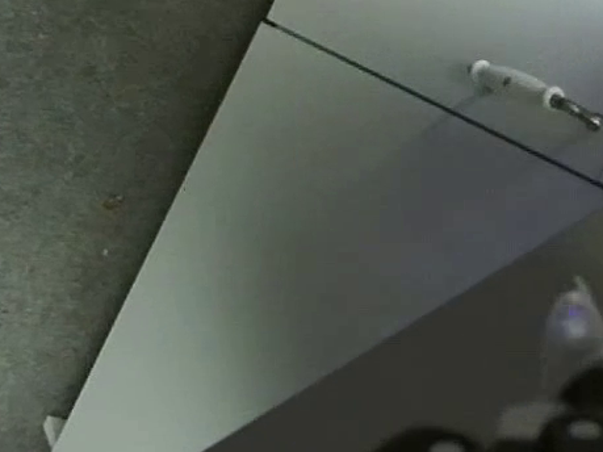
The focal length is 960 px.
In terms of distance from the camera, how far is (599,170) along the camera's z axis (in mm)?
563

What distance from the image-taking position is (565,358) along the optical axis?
0.151 m

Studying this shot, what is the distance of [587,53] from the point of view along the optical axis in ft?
1.977

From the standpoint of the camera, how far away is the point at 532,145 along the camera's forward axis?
24.01 inches

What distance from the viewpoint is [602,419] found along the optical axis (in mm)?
123

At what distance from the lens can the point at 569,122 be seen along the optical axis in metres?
0.592
